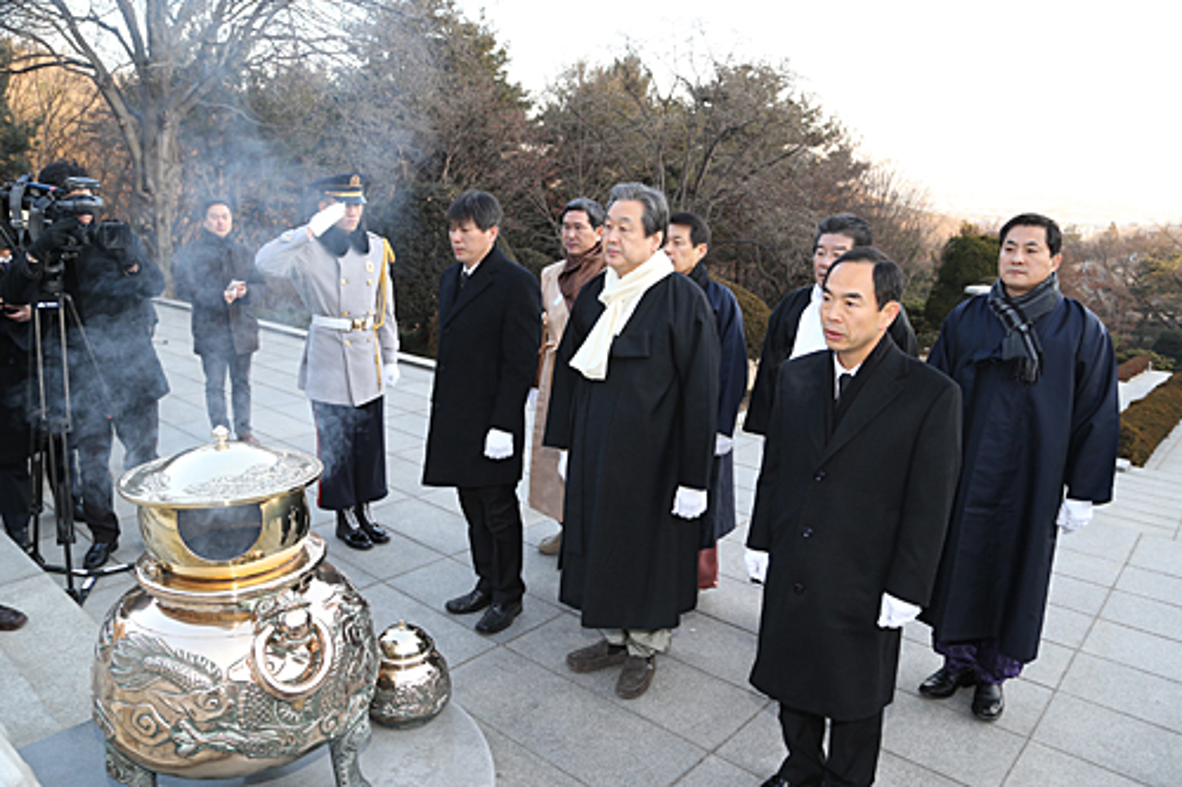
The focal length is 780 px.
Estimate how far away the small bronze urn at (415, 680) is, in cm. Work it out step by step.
Edge pixels: (404, 621), (404, 728)
Actual span ≈ 36.5 cm
Apparent span = 728 − 621 = 107 px
Depth = focal length × actual span / apparent span = 780 × 36.5 / 107 = 266.1 cm
